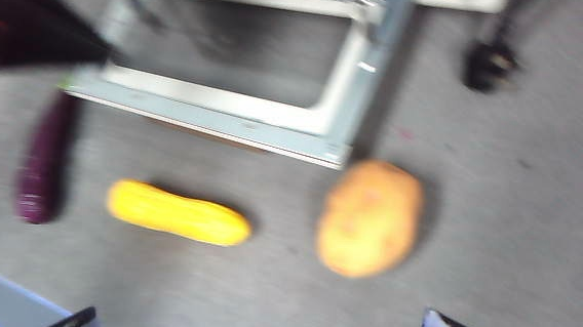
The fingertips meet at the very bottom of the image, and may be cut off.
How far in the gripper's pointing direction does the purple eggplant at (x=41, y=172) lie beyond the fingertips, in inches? 12.7 inches
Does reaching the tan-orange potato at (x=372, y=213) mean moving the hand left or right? right
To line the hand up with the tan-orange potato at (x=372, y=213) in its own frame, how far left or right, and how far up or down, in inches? 2.9 inches right, 1.2 inches down
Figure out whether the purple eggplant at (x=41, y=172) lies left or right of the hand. left
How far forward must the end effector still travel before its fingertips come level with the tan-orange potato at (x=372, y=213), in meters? 0.179 meters
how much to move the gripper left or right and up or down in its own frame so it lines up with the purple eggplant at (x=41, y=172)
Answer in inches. 8.4 inches left, 1.5 inches down
